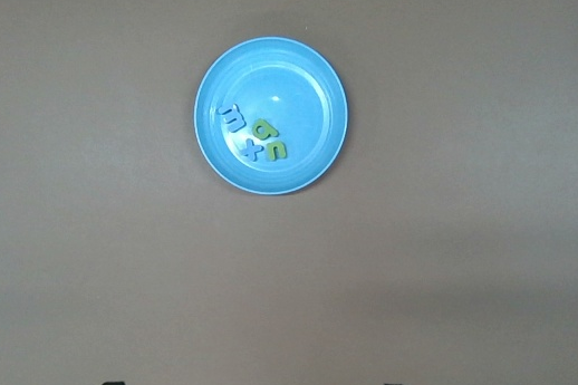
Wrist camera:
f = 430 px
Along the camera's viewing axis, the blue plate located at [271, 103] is 57.6 centimeters out.
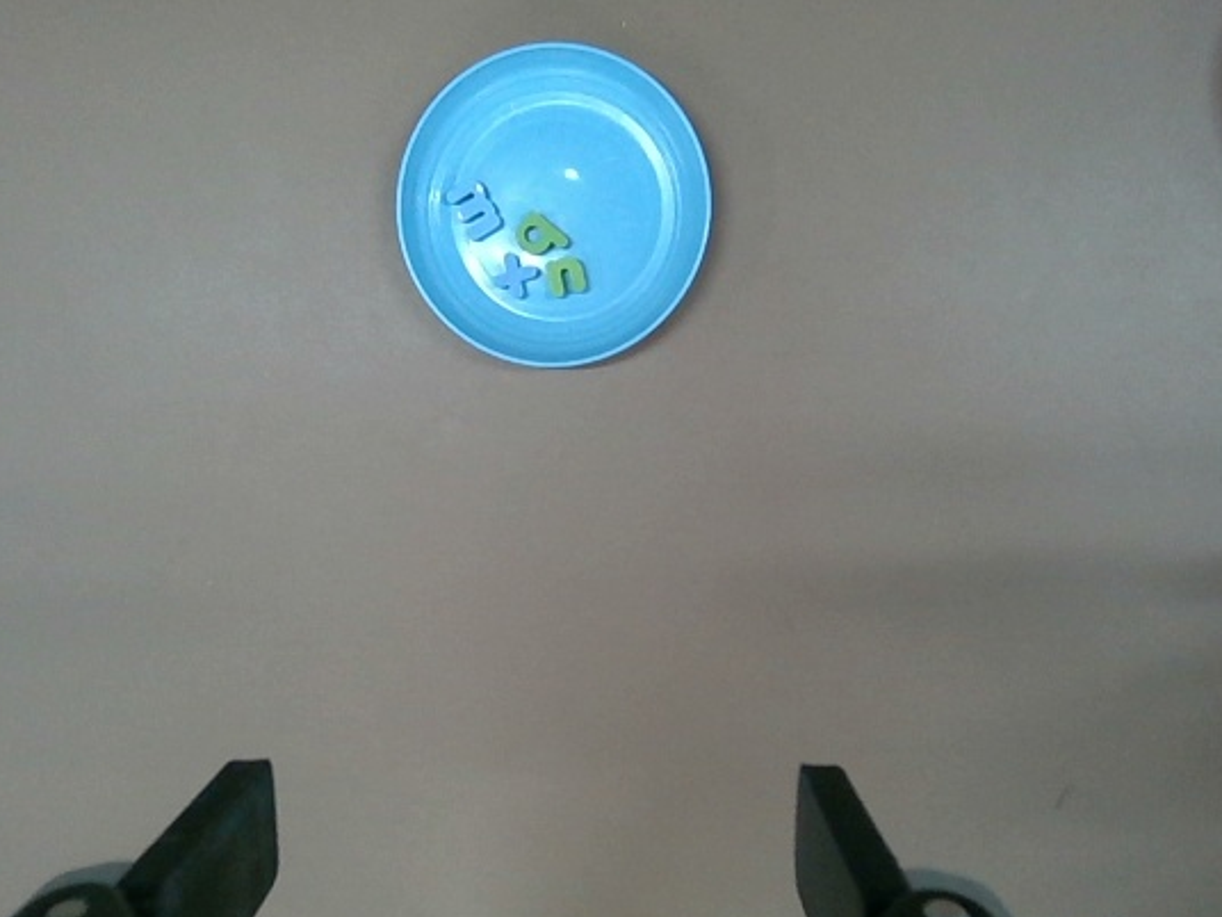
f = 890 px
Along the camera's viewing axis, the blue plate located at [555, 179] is 57.3 centimeters out.
